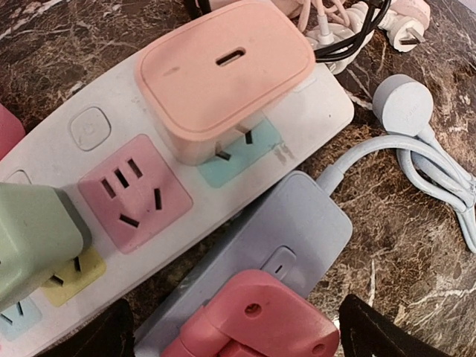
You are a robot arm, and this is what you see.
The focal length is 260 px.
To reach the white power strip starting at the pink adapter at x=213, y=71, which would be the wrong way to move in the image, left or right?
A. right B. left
A.
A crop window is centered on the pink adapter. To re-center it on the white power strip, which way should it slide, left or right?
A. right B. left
B.
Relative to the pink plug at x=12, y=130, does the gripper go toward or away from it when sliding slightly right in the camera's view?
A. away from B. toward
A.
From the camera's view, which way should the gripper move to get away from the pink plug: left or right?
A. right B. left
A.
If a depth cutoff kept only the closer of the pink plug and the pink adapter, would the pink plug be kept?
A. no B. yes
A.
